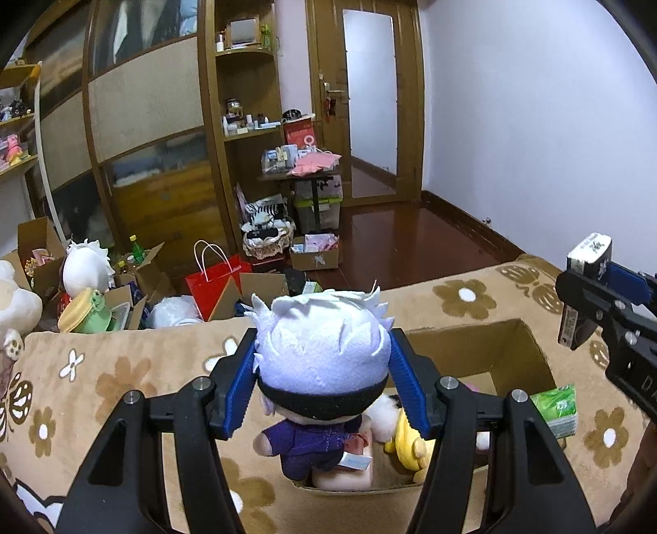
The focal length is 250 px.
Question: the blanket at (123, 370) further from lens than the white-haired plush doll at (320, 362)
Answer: yes

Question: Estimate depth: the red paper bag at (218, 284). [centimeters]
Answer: 78.2 cm

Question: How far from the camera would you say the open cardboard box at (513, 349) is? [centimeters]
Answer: 22.8 cm

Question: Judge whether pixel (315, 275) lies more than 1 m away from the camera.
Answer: yes

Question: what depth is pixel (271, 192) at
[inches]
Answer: 55.3 in

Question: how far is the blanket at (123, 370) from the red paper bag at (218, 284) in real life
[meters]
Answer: 0.489 m

